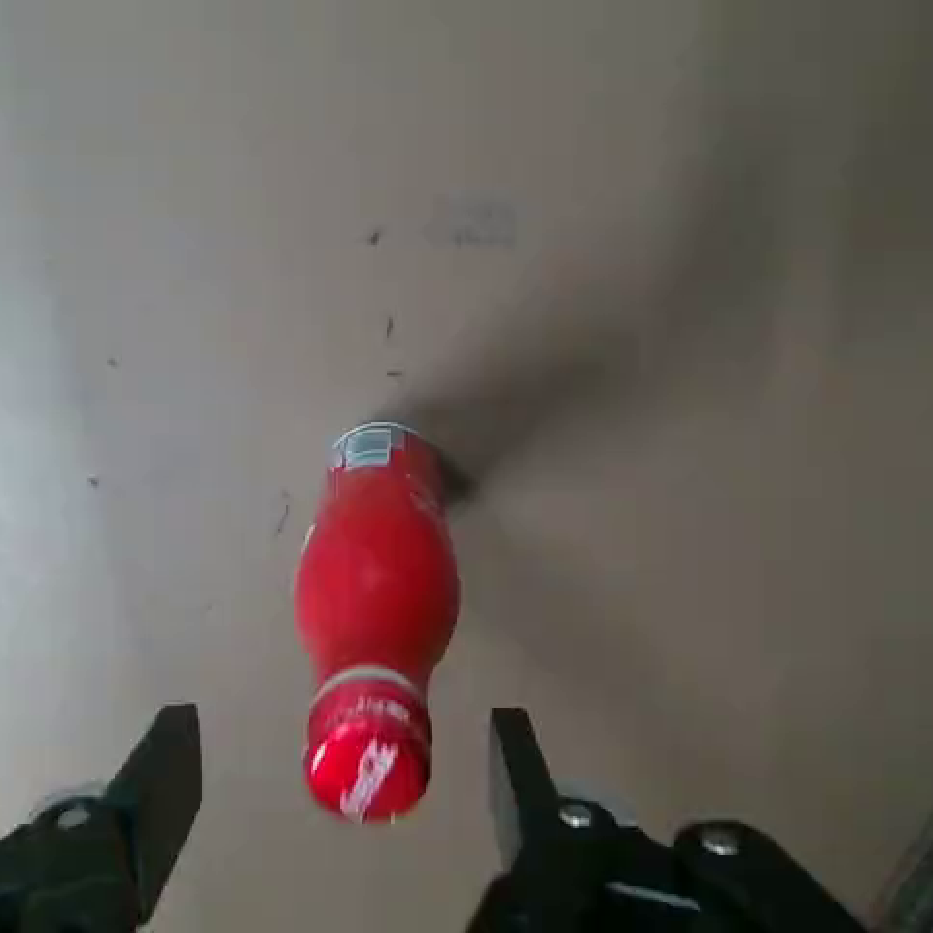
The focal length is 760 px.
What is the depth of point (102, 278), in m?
0.303
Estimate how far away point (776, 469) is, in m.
0.326
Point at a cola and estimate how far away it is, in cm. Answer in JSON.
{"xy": [378, 586], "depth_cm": 19.4}
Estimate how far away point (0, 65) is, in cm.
27.8
